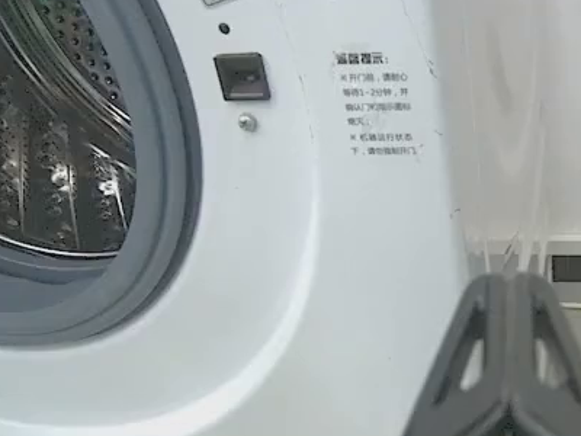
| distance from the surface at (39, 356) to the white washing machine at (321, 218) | 25.7 cm |
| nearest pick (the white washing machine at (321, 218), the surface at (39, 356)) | The white washing machine at (321, 218) |
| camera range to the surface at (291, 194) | 36.7 cm |
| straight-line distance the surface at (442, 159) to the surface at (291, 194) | 8.8 cm |
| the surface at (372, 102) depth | 30.8 cm |
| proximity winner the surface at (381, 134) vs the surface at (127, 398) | The surface at (381, 134) |
